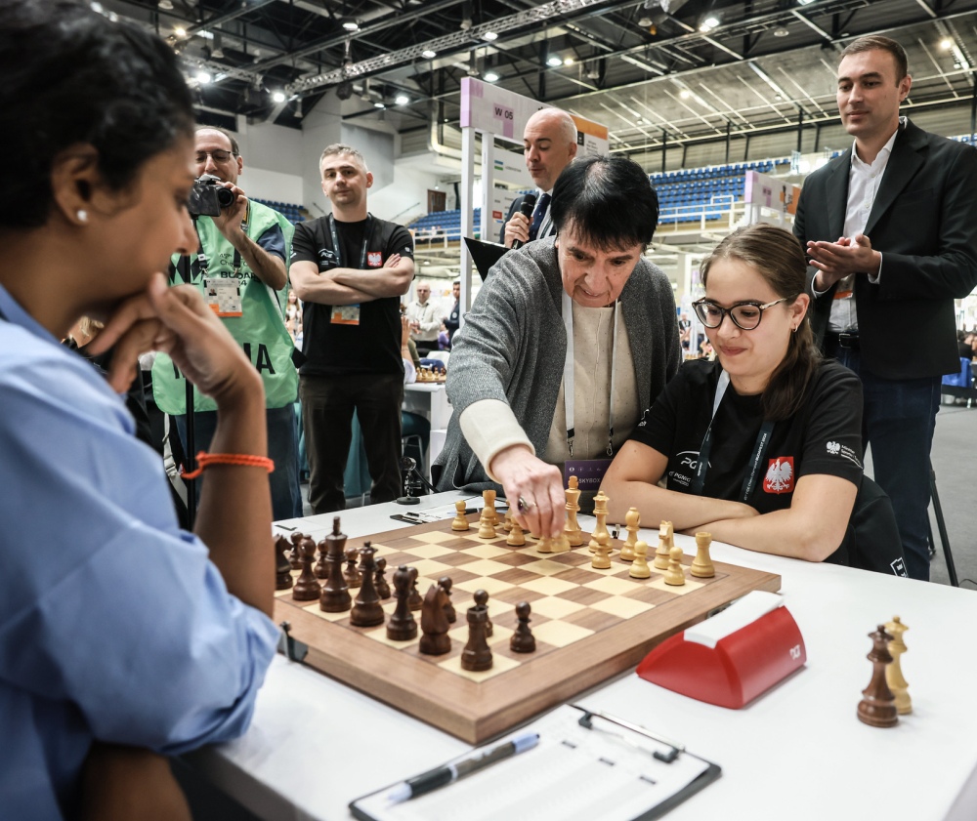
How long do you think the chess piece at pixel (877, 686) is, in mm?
93
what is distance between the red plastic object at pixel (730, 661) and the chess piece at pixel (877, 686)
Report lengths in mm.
135
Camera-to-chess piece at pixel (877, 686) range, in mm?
997
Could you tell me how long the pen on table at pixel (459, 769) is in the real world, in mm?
135
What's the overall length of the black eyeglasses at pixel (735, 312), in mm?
143
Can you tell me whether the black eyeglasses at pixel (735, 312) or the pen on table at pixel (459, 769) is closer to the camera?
pen on table
